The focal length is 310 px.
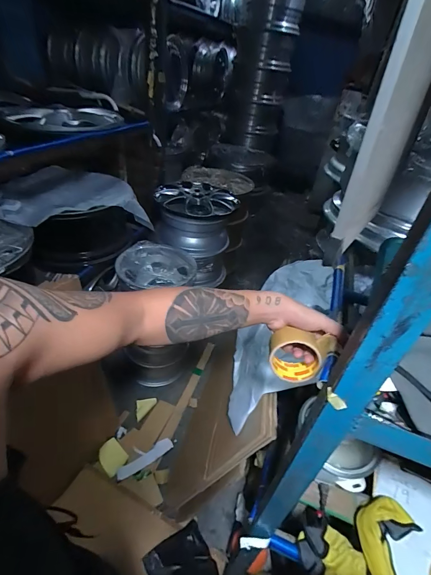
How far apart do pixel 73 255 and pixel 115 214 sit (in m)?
0.302

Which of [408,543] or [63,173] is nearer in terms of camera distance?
[408,543]

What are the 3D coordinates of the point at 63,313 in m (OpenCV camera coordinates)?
(-0.143, 0.025, 0.288)

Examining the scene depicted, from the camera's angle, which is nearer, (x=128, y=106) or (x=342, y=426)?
(x=342, y=426)

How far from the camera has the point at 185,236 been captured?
1.729 meters

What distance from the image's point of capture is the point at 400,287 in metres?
0.285

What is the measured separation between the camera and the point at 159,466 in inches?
59.72

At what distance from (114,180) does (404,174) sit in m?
1.521

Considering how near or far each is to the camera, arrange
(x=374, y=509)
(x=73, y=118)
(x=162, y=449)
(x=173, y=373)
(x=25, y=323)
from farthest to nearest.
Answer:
(x=173, y=373)
(x=162, y=449)
(x=73, y=118)
(x=374, y=509)
(x=25, y=323)

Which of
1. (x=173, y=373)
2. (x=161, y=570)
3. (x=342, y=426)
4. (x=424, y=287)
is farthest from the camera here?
(x=173, y=373)

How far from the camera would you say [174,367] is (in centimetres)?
196.4

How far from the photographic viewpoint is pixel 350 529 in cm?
79.6

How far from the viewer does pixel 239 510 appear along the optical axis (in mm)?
1250

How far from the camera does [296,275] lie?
1.218 m

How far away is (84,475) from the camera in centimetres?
141.1

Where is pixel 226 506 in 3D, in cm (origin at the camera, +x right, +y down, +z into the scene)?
(5.1, 99.9, 139.8)

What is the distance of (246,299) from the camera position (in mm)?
489

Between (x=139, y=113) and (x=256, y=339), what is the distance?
1.831 m

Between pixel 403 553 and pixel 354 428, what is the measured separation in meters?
0.651

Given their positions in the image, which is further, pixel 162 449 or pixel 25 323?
pixel 162 449

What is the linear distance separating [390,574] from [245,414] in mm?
450

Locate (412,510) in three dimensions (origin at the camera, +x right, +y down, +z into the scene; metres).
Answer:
(0.533, 0.605, 0.831)

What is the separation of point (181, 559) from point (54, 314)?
142.0 cm
